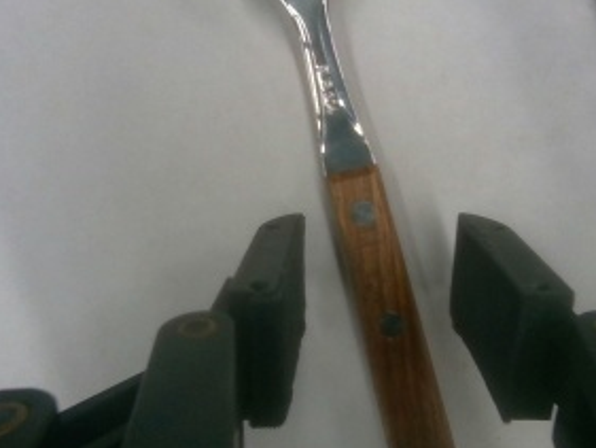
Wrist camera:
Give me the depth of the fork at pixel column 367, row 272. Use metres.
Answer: 0.108
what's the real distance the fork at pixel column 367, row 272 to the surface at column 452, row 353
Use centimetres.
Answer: 3.3
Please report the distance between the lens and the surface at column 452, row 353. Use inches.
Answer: 4.6
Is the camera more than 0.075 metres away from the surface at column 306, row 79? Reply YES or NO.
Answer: YES
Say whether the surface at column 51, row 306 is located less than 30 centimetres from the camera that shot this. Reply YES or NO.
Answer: YES
